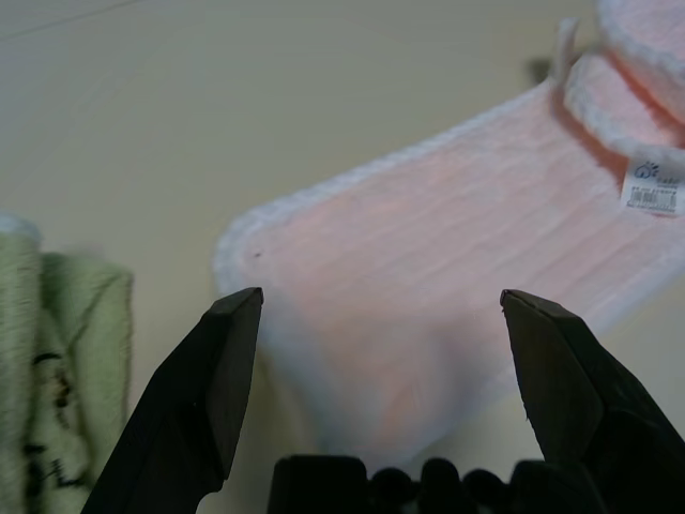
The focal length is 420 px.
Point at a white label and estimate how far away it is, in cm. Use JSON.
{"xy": [650, 192], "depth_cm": 19.8}
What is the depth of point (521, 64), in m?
0.285
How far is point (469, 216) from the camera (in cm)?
21.8
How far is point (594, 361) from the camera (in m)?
0.082
